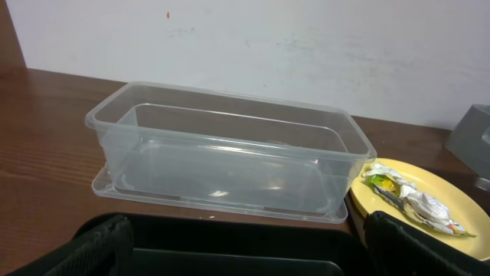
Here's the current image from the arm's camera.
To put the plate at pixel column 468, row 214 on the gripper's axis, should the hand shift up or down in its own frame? down
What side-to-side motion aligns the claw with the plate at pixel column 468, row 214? 12.1 inches right
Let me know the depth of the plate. 13.4 inches
